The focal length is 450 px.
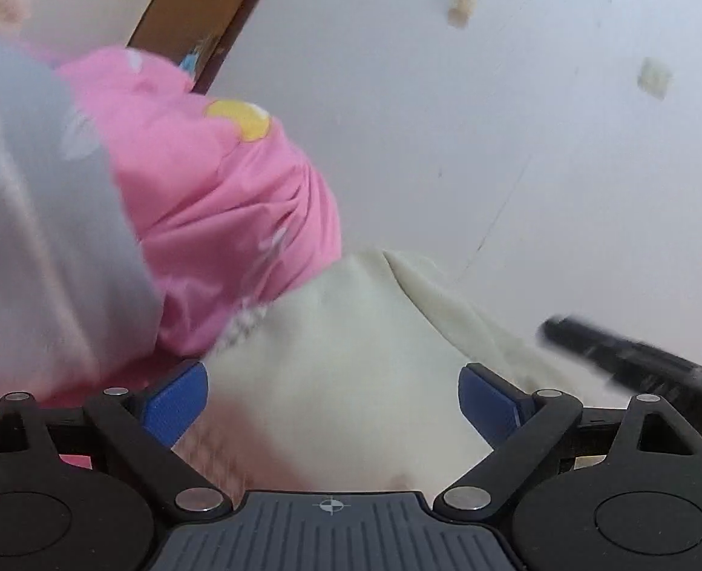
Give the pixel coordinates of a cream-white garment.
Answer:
(362, 336)

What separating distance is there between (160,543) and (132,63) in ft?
2.224

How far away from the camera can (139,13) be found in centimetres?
186.1

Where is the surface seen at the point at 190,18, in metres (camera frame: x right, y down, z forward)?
(-0.707, -1.185, 1.685)

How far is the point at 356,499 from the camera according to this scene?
2.57 inches

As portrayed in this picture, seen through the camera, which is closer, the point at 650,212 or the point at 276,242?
the point at 276,242

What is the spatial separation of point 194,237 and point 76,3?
2121 millimetres

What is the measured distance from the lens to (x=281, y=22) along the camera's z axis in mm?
1464

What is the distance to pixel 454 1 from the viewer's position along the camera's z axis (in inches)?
45.52

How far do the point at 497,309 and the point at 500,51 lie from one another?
2.335 ft

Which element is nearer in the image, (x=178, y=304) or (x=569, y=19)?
(x=178, y=304)

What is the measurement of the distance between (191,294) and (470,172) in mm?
947

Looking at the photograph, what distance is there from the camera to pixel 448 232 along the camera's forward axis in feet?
3.905

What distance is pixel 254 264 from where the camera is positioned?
16.73 inches

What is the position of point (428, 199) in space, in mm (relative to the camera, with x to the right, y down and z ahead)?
(211, -233, 1216)

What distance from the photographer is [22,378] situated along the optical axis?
257 mm

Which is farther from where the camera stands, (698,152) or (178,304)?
(698,152)

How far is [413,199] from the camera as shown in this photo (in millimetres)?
1234
